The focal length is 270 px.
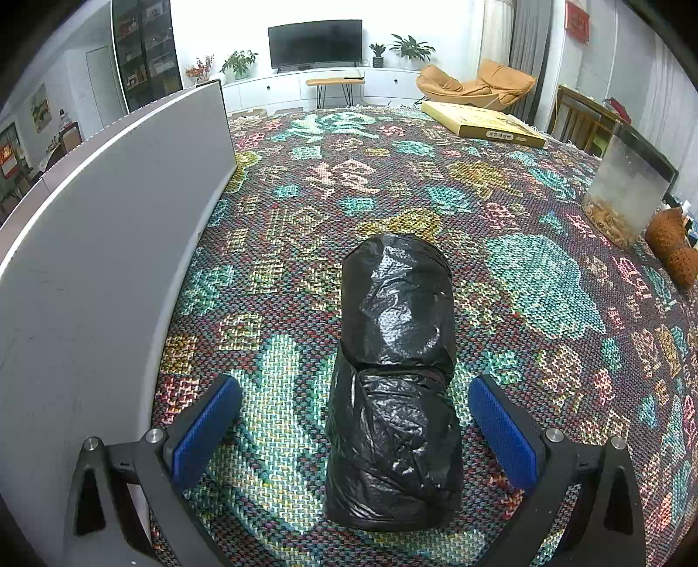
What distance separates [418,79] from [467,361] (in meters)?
2.14

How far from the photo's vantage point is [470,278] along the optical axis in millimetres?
149

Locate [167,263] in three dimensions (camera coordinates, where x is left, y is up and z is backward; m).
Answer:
(0.110, 0.021, -0.131)

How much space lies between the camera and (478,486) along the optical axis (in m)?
0.08

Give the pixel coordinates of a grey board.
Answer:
(109, 227)

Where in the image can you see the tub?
(628, 183)

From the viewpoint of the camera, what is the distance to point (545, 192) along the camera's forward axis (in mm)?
222

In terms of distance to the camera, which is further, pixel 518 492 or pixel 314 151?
pixel 314 151

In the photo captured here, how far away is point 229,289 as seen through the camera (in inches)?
5.68

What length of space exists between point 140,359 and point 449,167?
291mm

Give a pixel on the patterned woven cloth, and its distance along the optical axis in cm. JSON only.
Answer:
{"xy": [502, 244], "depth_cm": 16.7}

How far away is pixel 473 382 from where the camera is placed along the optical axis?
10.3cm

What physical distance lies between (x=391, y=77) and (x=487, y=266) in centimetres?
270.4

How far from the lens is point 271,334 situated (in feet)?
0.42

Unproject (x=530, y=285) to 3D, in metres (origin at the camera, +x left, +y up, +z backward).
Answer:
(-0.115, 0.010, -0.147)

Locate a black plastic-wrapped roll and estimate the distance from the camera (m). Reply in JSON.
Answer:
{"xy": [395, 375], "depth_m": 0.079}

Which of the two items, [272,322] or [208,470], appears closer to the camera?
[208,470]

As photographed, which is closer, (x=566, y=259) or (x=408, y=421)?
(x=408, y=421)

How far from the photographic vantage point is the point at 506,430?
2.85 inches

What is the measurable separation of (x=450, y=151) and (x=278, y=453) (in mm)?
319

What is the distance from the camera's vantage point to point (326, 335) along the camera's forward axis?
128 millimetres

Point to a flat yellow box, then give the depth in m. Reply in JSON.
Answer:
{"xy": [484, 122], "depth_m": 0.302}
